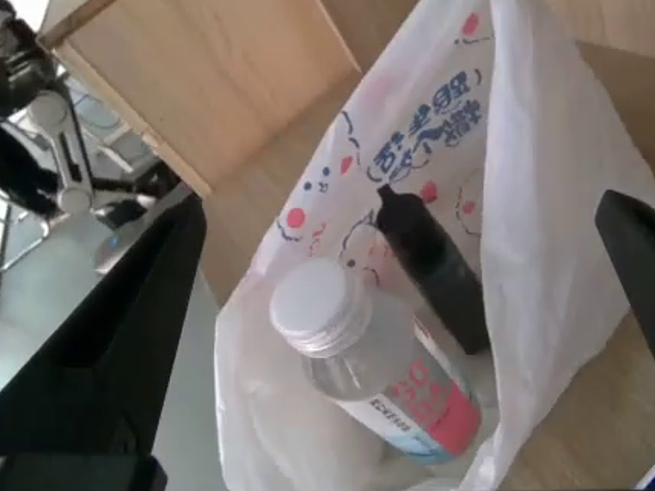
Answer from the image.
depth check: the spot at pixel [539, 45] vs the spot at pixel [268, 86], which is farther
Answer:
the spot at pixel [268, 86]
Give me the depth of the spot at pixel [366, 20]. Measure in m.
Answer:
0.654 metres
How much larger is the depth of the spot at pixel [2, 283] than that of the spot at pixel [263, 51] (m)?
Answer:
2.117 metres
which is deeper the spot at pixel [242, 311] or the spot at pixel [20, 265]
Answer:
the spot at pixel [20, 265]
